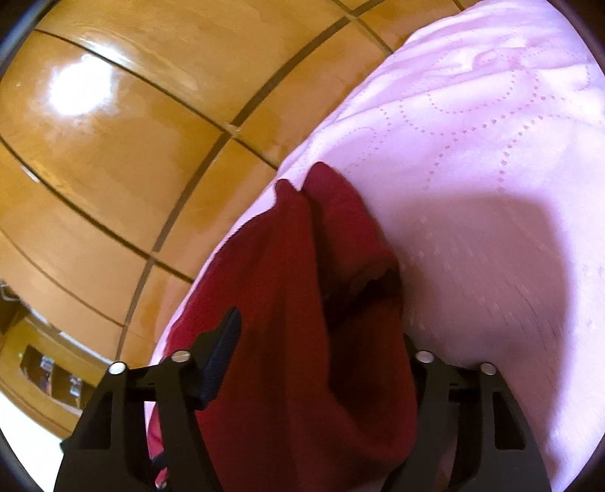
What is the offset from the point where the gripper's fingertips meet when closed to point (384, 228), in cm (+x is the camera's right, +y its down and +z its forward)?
(5.1, -5.2, 1.2)

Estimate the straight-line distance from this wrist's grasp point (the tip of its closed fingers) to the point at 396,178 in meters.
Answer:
0.117

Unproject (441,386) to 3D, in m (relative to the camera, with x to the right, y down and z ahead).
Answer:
(0.045, 0.043, 0.056)

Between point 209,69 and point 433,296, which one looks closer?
point 433,296

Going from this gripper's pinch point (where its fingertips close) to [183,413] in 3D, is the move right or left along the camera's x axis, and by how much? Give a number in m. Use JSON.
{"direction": "left", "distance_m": 0.035}

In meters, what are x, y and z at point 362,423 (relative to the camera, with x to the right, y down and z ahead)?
(0.022, 0.061, 0.065)

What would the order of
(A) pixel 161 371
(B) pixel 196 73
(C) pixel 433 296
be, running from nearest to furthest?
(A) pixel 161 371 → (C) pixel 433 296 → (B) pixel 196 73

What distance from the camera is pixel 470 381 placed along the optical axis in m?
0.057

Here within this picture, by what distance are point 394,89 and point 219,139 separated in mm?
348

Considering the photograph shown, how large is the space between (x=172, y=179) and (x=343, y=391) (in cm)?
52.3

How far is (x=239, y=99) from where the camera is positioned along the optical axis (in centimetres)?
38.2

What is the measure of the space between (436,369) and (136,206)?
24.14 inches

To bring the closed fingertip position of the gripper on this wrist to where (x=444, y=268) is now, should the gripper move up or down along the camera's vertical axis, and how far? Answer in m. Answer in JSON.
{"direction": "up", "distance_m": 0.029}

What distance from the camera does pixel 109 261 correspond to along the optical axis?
0.506 m

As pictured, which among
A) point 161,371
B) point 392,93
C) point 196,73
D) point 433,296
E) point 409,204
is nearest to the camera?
point 161,371

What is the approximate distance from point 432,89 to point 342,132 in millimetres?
130

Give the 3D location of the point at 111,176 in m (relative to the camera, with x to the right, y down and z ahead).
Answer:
(-0.454, -0.182, 0.395)

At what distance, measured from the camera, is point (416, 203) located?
0.427 ft

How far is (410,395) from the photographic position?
0.062 m

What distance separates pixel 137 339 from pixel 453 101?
1056 millimetres

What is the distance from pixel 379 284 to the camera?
0.101m

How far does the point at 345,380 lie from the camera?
0.085 meters

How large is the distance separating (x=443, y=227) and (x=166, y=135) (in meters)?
0.515

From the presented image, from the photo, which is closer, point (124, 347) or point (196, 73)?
point (196, 73)

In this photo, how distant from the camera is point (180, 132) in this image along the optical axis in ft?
1.287

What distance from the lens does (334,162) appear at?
248mm

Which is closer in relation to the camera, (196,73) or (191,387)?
(191,387)
